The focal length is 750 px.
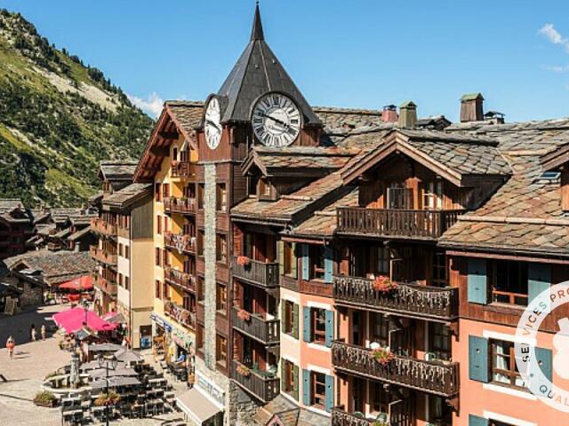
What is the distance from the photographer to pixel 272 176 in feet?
110

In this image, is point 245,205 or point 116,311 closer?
point 245,205

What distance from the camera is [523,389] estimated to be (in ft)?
72.4

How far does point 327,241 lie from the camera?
28263 millimetres

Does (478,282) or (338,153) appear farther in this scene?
(338,153)

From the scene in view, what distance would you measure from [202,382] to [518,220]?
23499 millimetres

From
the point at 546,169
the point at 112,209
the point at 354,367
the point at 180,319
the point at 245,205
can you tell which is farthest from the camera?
the point at 112,209

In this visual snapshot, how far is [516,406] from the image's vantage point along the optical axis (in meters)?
22.2

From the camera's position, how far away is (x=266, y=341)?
32.9 m

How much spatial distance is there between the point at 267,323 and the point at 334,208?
6145 mm

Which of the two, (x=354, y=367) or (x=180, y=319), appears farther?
(x=180, y=319)

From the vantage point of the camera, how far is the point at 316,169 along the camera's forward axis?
3485cm

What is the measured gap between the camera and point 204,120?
130 feet

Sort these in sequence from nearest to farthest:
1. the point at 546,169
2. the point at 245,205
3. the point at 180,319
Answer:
the point at 546,169 < the point at 245,205 < the point at 180,319

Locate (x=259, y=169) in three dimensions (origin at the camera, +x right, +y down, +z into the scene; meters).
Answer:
(-1.17, -2.04, 34.76)

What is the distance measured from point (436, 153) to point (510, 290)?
5.28 m

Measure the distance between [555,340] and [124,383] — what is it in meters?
26.2

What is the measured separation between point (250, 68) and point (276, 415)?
1720 cm

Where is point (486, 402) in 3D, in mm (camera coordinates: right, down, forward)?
(6249, 5865, 22947)

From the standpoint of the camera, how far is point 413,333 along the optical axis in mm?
26120

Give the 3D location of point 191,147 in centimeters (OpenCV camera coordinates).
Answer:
(-569, -401, 4605)

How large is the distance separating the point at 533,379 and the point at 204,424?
2021 cm

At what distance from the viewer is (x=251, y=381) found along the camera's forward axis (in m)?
34.5
